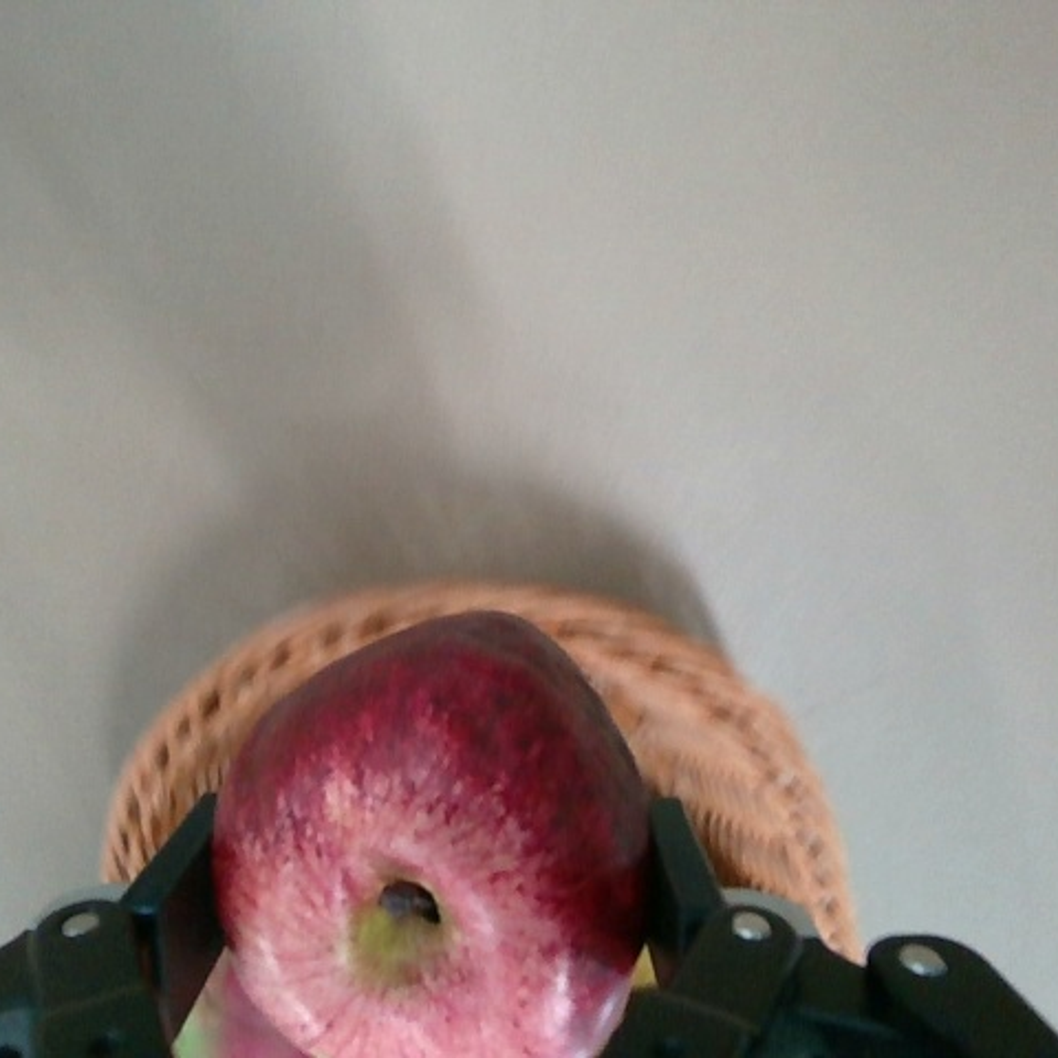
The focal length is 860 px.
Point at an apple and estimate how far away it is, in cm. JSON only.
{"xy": [430, 825], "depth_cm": 11.7}
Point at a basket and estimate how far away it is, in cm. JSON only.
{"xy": [715, 748], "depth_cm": 27.7}
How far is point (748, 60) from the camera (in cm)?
25.8
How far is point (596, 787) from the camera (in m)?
0.125
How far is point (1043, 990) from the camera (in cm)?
37.0
